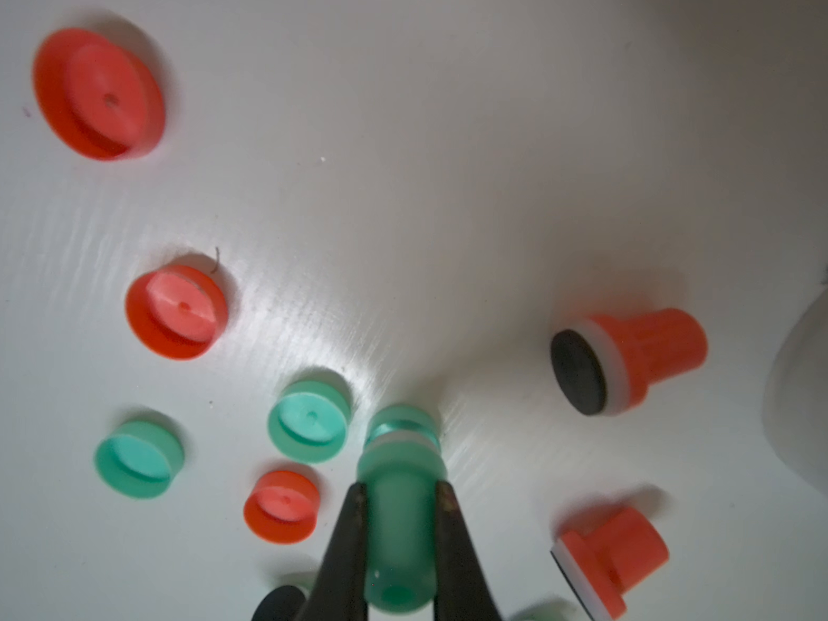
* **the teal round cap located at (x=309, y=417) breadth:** 3 centimeters
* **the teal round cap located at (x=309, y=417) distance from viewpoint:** 12 centimeters
